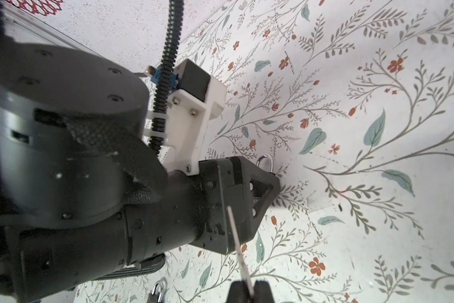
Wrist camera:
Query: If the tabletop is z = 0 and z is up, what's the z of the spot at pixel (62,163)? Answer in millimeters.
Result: Around 195 millimeters
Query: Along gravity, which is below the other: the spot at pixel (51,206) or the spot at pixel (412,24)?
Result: The spot at pixel (412,24)
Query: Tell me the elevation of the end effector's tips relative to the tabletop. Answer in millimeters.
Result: Around 129 millimeters
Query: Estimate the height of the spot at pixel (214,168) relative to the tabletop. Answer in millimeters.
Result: Around 105 millimeters
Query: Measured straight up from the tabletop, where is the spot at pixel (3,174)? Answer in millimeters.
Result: Around 208 millimeters
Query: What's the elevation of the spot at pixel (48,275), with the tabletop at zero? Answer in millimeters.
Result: Around 179 millimeters
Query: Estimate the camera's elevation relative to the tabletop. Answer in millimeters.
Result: Around 207 millimeters
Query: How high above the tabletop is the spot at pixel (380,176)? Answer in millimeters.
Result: Around 0 millimeters
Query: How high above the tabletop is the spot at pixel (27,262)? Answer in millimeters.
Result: Around 189 millimeters
